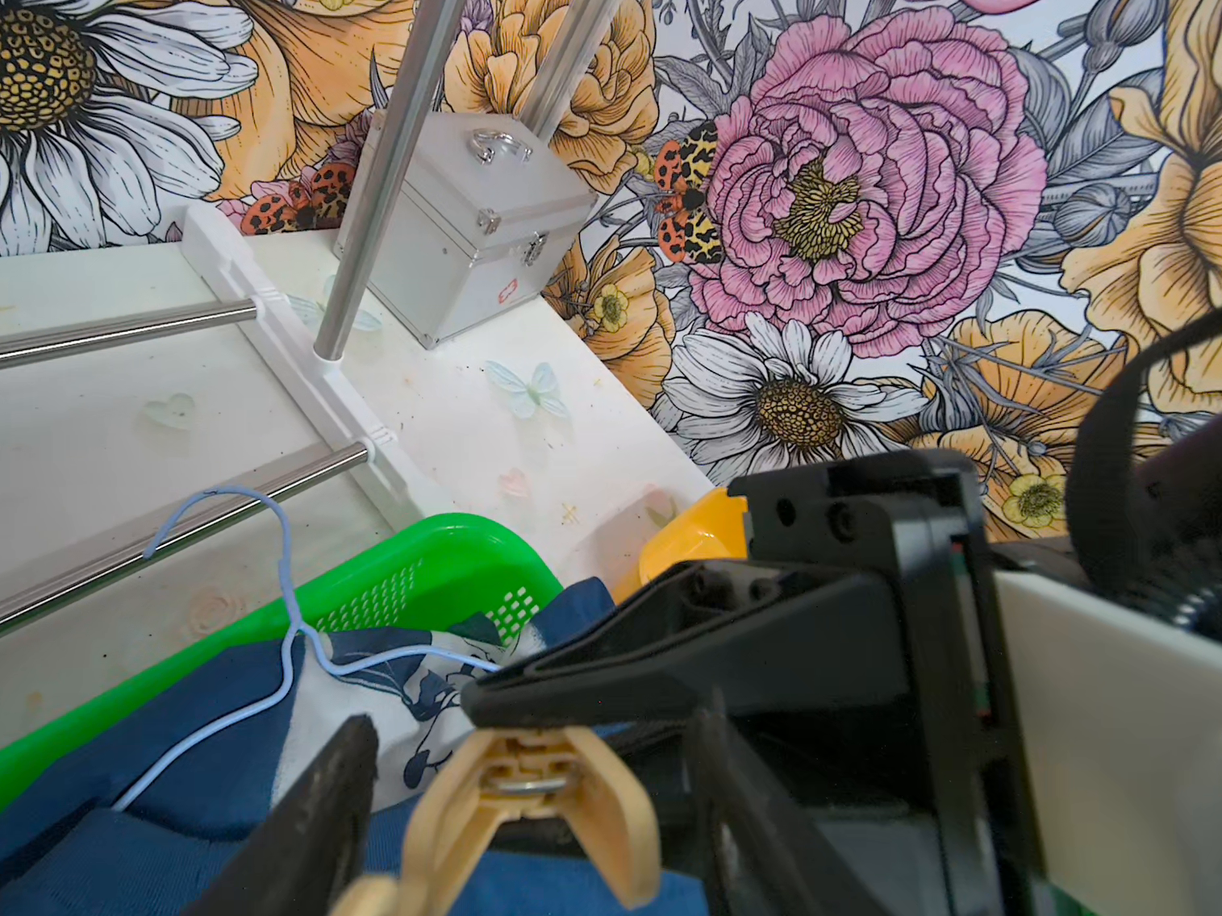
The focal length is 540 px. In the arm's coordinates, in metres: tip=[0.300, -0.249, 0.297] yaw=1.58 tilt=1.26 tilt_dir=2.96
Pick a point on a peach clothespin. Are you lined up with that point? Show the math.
Peach clothespin: pixel (529, 780)
Going straight down, the gripper lands at: (520, 757)
Gap right in the picture ≈ 0.002 m
Gap up in the picture ≈ -0.003 m
Picture right, in the arm's axes = (cos(yaw), sin(yaw)) = (cos(1.58), sin(1.58)) = (-0.009, 1.000)
Picture up, in the arm's axes = (-sin(yaw), cos(yaw)) = (-1.000, -0.009)
Move = gap right * picture right + gap up * picture up = 0.002 * (-0.009, 1.000) + (-0.003) * (-1.000, -0.009) = (0.003, 0.002) m
New position = tip + move = (0.300, -0.249) + (0.003, 0.002) = (0.303, -0.247) m
Distance to move = sqrt(0.003^2 + 0.002^2) = 0.004 m
Lined up (within 0.02 m)? 0.004 < 0.02, so yes
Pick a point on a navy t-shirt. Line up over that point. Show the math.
Navy t-shirt: pixel (160, 858)
Going straight down, the gripper lands at: (520, 757)
Gap right in the picture ≈ -0.052 m
Gap up in the picture ≈ 0.000 m
Picture right, in the arm's axes = (cos(yaw), sin(yaw)) = (cos(1.58), sin(1.58)) = (-0.009, 1.000)
Picture up, in the arm's axes = (-sin(yaw), cos(yaw)) = (-1.000, -0.009)
Move = gap right * picture right + gap up * picture up = -0.052 * (-0.009, 1.000) + 0.000 * (-1.000, -0.009) = (0.000, -0.052) m
New position = tip + move = (0.300, -0.249) + (0.000, -0.052) = (0.300, -0.301) m
Distance to move = sqrt(0.000^2 + (-0.052)^2) = 0.052 m
Lined up already (within 0.02 m)? 0.052 >= 0.02, so no
